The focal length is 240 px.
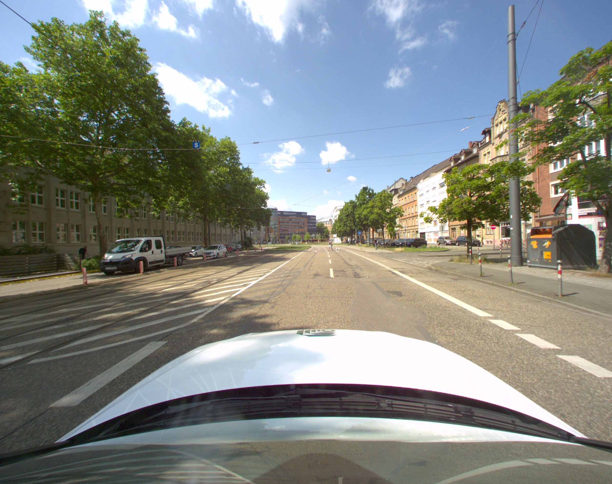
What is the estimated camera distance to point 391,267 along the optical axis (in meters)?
13.4

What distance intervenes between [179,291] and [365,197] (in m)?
37.1

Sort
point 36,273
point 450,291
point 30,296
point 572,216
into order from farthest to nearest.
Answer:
point 36,273 > point 572,216 > point 30,296 > point 450,291

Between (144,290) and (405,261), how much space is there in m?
15.8

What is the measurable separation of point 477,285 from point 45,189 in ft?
117

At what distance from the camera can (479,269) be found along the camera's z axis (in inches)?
427

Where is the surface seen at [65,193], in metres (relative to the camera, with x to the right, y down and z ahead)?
(-25.30, -5.07, 25.55)

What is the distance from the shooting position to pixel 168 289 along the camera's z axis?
27.9ft

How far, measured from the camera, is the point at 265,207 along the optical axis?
55457 mm

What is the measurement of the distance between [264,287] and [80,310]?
4670 millimetres

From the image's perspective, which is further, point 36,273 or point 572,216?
point 36,273

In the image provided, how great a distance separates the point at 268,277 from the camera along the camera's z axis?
34.4ft

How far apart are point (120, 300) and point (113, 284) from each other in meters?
4.35

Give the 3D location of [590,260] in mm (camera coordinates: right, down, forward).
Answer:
(11170, 698, 8949)

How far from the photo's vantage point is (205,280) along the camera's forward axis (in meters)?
10.3

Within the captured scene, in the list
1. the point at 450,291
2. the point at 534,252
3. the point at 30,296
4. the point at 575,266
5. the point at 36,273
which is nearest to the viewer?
the point at 450,291

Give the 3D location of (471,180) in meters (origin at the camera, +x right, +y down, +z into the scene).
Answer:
(9.81, -3.60, 13.65)

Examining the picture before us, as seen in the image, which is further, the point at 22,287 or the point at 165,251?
the point at 165,251

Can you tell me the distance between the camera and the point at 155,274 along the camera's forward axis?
13.6 m

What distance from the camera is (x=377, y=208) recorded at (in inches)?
1371

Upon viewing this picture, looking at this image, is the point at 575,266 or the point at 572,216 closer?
the point at 575,266

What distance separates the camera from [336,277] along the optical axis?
9950mm

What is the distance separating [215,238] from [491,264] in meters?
57.8
